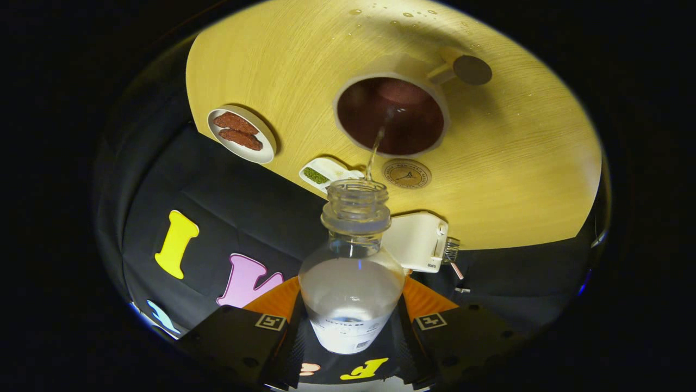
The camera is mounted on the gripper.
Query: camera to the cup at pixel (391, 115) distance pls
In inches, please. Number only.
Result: 6.6
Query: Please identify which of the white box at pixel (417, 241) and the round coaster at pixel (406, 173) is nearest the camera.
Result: round coaster
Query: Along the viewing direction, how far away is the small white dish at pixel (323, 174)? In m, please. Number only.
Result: 0.415
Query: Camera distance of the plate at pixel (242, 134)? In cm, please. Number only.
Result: 32.7
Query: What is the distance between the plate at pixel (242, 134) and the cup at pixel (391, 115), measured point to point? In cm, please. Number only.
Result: 34.5
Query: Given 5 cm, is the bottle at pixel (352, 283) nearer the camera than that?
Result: no
